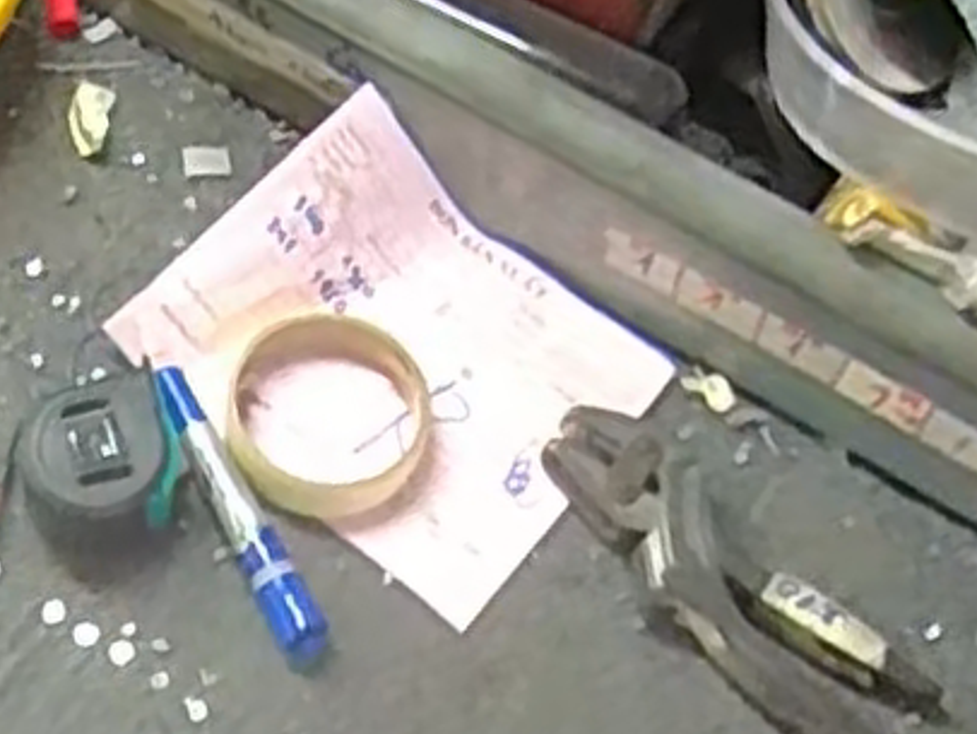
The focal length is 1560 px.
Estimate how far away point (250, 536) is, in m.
0.62
